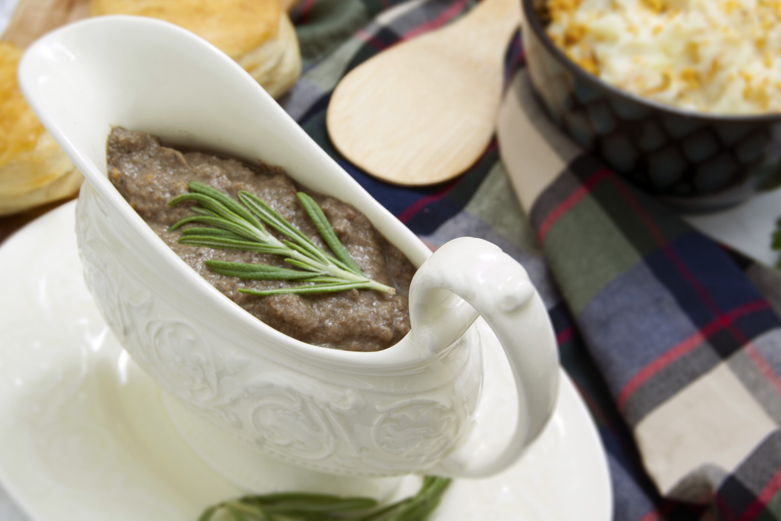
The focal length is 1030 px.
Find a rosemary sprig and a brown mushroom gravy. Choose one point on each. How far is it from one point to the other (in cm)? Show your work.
Rosemary sprig: pixel (260, 240), depth ~ 30.5 cm
Brown mushroom gravy: pixel (275, 188), depth ~ 32.1 cm
Difference in the image plane ~ 1.7 cm
Depth difference = 32.1 - 30.5 = 1.6 cm
Distance = sqrt(difference in the image plane**2 + depth difference**2) = sqrt(1.7**2 + 1.6**2) = 2.3 cm
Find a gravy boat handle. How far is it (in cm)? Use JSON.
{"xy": [512, 324], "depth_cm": 25.8}
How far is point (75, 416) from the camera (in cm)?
37.1
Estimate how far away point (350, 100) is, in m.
0.360
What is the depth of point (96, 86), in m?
0.318
